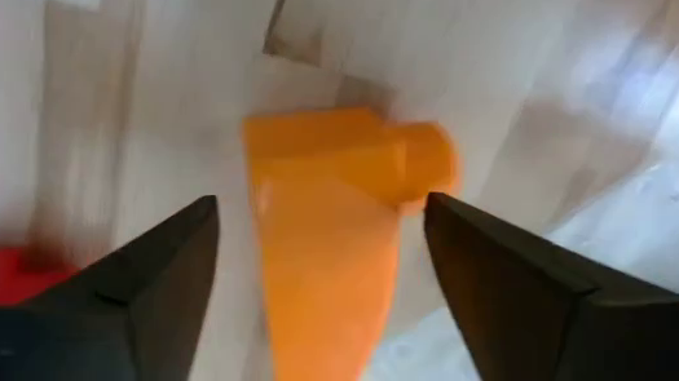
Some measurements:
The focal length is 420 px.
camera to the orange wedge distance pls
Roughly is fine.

10cm

